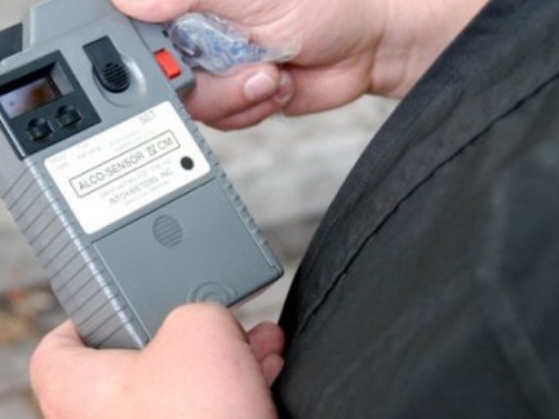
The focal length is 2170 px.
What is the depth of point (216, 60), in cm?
88.7
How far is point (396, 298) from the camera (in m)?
0.683
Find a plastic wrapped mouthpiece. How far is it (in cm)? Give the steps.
Position in the image: (219, 43)
Edge pixels: (167, 30), (291, 57)
Span in the image = sqrt((291 - 167)^2 + (57 - 30)^2) = 127 px
True span ≈ 5.2 cm
Distance from the camera = focal length * true span / span in the image = 2170 * 5.2 / 127 = 88.9 cm
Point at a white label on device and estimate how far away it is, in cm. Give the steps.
Position in the image: (127, 167)
Edge pixels: (62, 196), (193, 139)
Span in the image = sqrt((193 - 62)^2 + (196 - 139)^2) = 143 px
True span ≈ 5.3 cm
Distance from the camera = focal length * true span / span in the image = 2170 * 5.3 / 143 = 80.4 cm
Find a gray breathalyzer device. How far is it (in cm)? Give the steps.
Position in the image: (103, 165)
Edge pixels: (11, 26), (196, 301)
Span in the image = sqrt((196 - 11)^2 + (301 - 26)^2) = 331 px
True span ≈ 12.3 cm
Distance from the camera = focal length * true span / span in the image = 2170 * 12.3 / 331 = 80.6 cm
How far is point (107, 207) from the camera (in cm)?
79.9
